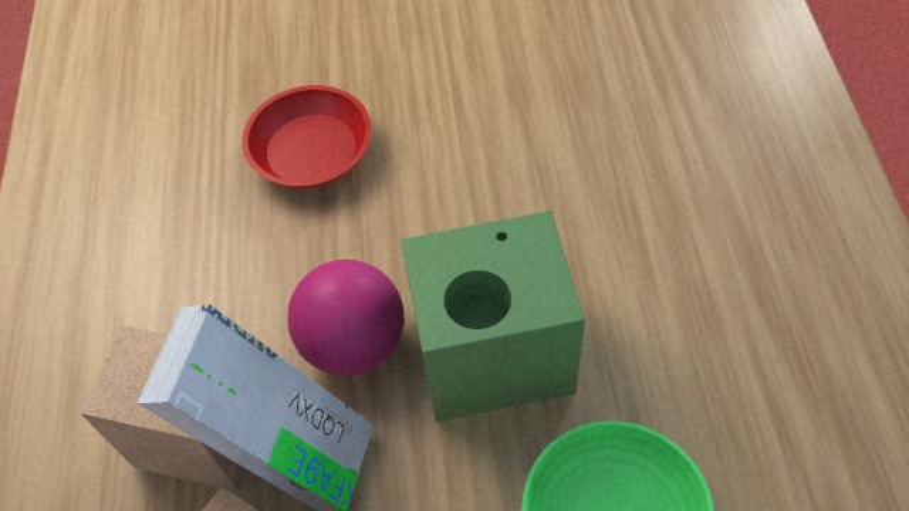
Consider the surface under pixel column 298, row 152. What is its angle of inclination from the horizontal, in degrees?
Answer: Approximately 0 deg
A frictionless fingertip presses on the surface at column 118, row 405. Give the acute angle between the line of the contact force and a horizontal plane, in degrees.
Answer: Approximately 90 deg
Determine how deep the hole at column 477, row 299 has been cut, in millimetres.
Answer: Approximately 26 millimetres
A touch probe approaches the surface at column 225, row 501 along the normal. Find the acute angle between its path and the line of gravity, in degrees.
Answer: Approximately 0 deg
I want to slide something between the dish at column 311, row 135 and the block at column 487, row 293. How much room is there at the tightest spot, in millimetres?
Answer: Approximately 92 millimetres
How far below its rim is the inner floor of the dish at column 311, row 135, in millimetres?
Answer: Approximately 13 millimetres
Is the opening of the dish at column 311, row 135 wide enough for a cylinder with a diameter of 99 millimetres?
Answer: No
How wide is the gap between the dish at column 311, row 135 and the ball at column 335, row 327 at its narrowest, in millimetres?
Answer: Approximately 66 millimetres
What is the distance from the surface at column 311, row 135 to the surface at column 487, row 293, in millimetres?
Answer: Approximately 182 millimetres
